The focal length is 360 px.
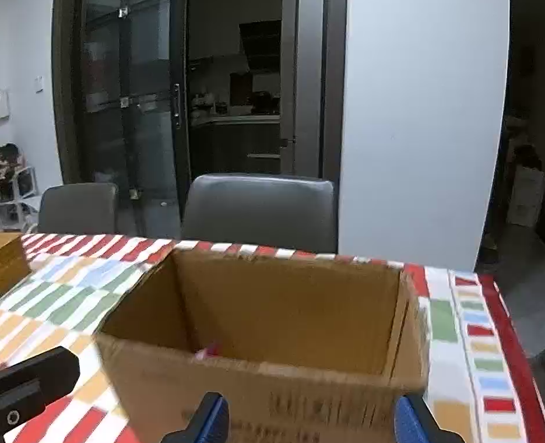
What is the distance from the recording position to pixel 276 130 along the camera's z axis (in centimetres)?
343.6

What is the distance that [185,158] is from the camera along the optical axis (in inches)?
66.29

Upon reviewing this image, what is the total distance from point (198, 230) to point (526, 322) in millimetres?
1752

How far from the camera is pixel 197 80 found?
374.8cm

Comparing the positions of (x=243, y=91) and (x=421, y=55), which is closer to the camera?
(x=421, y=55)

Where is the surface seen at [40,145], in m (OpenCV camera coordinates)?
(-1.404, -0.542, 1.838)

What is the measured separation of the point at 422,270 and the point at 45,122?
211.7 cm

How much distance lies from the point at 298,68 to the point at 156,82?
679mm

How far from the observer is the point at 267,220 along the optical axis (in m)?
0.81

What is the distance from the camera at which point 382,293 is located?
1.032 feet

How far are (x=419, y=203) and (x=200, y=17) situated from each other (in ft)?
10.73

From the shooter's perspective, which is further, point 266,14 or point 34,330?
point 266,14

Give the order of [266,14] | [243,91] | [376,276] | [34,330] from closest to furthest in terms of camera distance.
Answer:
[376,276]
[34,330]
[266,14]
[243,91]

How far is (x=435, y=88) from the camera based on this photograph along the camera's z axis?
45.47 inches

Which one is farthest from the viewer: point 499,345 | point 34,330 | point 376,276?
point 34,330

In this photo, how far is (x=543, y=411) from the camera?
280 mm

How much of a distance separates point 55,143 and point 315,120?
57.72 inches

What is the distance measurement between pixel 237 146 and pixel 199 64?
108.0 cm

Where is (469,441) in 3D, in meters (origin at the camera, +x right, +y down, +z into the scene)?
(0.195, 0.210, 0.267)

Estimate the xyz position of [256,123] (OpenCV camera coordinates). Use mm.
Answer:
(-173, -973, 3481)

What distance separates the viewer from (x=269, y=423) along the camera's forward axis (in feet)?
0.69

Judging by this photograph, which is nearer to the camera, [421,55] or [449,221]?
[421,55]

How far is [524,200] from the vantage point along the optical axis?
280.0 centimetres
